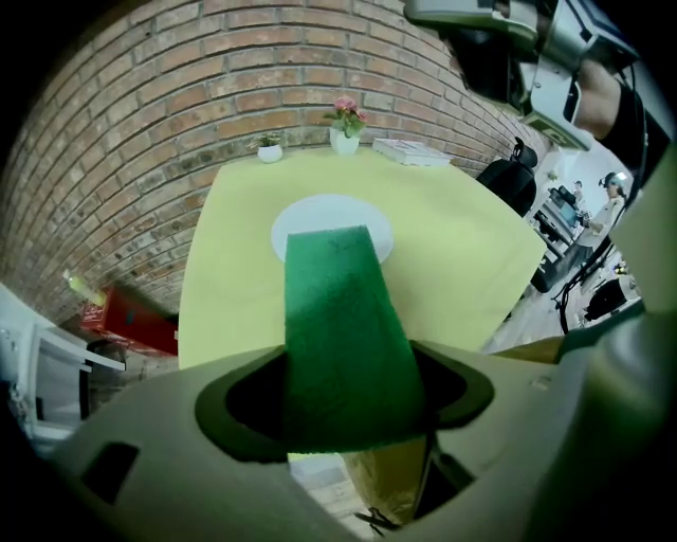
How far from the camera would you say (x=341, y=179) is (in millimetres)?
302

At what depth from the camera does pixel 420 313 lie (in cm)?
14.9

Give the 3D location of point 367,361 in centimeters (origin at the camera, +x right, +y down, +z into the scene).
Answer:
(1.4, 5.1, 8.1)

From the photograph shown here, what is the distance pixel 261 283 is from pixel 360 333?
119 millimetres

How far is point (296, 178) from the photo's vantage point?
296mm

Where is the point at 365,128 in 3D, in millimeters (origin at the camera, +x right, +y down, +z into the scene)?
(78, -473, 431)

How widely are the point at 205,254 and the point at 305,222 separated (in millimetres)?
142

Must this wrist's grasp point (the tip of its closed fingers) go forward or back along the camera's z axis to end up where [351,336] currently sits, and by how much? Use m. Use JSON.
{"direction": "back", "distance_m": 0.019}

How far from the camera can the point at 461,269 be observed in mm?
187

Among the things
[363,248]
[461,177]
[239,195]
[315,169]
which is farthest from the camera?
[461,177]

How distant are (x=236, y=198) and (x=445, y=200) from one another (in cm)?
42.2

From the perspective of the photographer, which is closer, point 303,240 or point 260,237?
point 303,240

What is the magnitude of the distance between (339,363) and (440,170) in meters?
0.587

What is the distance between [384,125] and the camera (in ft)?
1.437

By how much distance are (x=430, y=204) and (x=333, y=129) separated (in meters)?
0.326

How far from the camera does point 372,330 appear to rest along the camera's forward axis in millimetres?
93

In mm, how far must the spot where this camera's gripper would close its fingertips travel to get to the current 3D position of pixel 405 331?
58

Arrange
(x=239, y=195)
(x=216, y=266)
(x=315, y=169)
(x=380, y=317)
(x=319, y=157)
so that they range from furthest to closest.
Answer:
(x=319, y=157) → (x=315, y=169) → (x=239, y=195) → (x=216, y=266) → (x=380, y=317)

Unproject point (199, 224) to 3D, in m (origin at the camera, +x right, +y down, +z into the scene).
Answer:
(-0.236, -0.074, 0.208)

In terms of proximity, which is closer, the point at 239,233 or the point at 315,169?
the point at 239,233

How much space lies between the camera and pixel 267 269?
0.168 meters

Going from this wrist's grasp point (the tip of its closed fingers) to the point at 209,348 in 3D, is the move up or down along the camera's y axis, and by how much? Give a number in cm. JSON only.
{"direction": "down", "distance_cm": 2.0}

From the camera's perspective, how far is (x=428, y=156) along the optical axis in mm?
406

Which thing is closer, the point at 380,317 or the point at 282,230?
the point at 380,317

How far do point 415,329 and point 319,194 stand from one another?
25.0 centimetres

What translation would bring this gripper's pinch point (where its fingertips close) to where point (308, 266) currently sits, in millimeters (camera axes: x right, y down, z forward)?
(-33, -56, 6)

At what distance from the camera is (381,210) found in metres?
0.246
